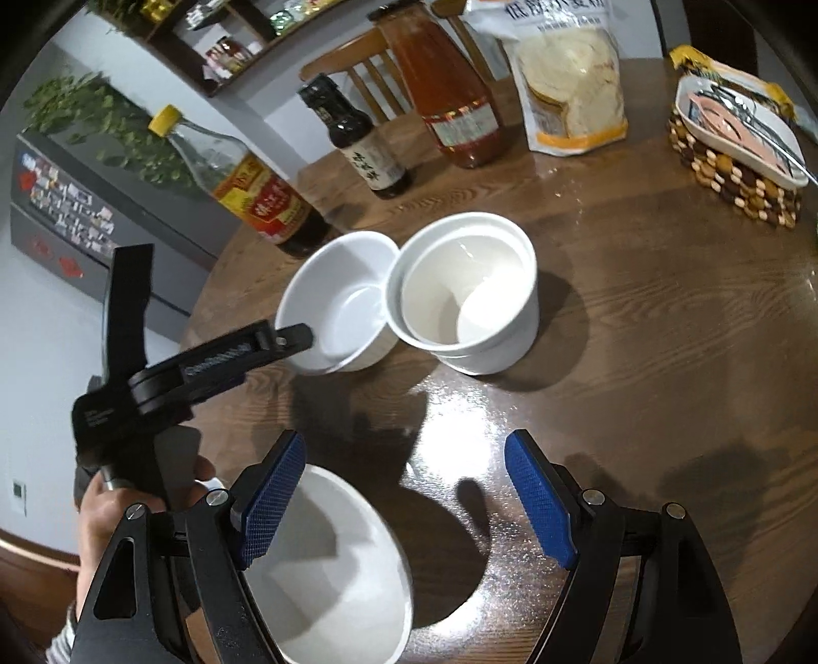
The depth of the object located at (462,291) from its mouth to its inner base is 57 millimeters.
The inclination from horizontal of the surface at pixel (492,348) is 83 deg.
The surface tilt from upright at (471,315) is 86 deg.
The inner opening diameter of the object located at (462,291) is 80 millimeters.
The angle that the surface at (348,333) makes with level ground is 9 deg.
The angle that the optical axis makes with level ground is 52 deg.
